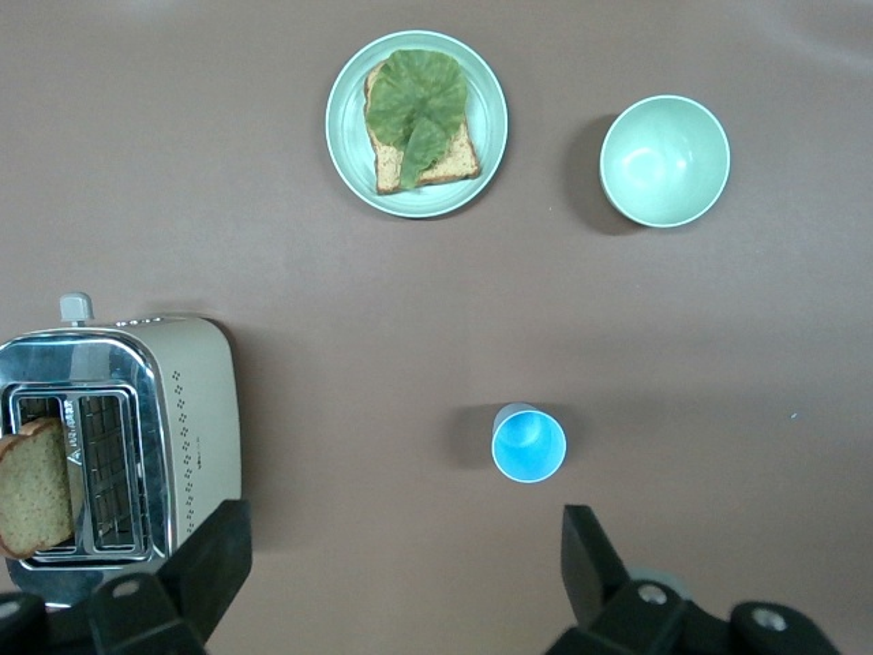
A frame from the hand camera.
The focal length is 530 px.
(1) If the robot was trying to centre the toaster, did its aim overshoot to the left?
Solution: no
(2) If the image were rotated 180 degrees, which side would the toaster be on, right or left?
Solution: right
